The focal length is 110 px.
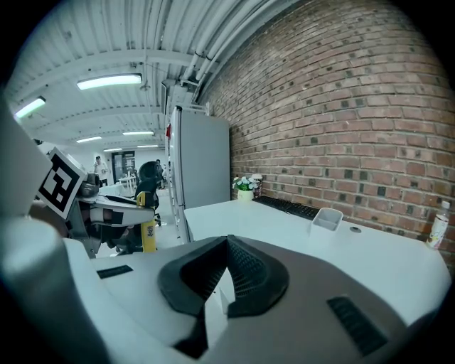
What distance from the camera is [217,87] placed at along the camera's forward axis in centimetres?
127.5

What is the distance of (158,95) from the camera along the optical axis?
1.938 metres

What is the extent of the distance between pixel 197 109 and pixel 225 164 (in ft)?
3.416

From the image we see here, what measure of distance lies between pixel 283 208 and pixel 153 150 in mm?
4719

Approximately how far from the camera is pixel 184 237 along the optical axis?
98.2cm

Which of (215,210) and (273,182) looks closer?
(215,210)

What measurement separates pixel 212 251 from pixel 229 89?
59.98 inches

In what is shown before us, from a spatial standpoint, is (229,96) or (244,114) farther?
(229,96)

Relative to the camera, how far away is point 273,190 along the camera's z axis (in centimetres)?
75.0

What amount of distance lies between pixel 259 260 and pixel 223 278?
230 mm

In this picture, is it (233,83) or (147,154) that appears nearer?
(233,83)

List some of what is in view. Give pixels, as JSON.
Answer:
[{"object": "box", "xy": [327, 218]}]

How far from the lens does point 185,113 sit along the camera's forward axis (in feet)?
2.564

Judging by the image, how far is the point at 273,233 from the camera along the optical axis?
0.373 m

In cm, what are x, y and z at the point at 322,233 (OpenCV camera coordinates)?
(30.3, 15.9, 26.1)

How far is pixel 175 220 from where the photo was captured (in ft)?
4.435

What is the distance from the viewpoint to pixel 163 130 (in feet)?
12.188

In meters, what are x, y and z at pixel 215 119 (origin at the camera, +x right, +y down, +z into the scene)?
(-0.118, -0.613, 0.945)
